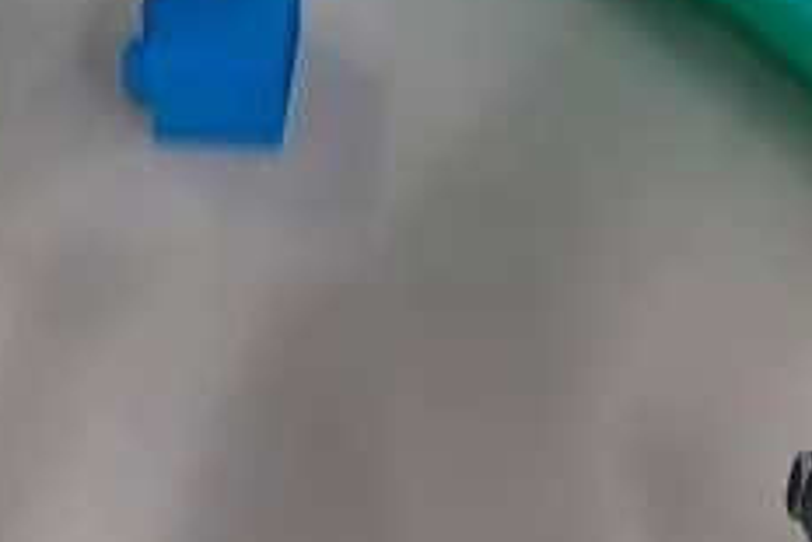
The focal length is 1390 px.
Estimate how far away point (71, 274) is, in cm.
19.9
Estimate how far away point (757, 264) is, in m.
0.192
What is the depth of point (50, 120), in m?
0.222
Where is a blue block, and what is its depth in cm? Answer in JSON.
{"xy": [208, 64], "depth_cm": 20.0}
